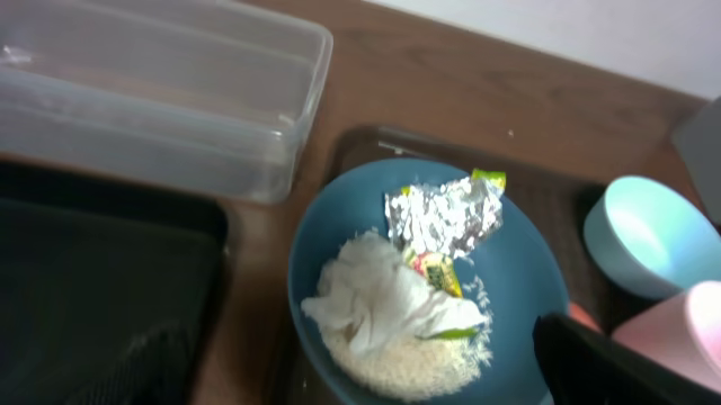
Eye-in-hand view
With scissors working up from the picture's bottom, which of the smooth pinkish cup at <671, 333> or the light blue cup at <651, 237> do they reach first?
the smooth pinkish cup
Were the photo reflected across its horizontal midline, where would the blue bowl at <516, 268> end up, left or right?
right
Of the statements the light blue cup at <651, 237> is nearer or the smooth pinkish cup at <671, 333> is nearer, regarding closeness to the lens, which one holds?
the smooth pinkish cup is nearer
Would turning the camera right reduce the error in centring the blue bowl at <516, 268>?
yes
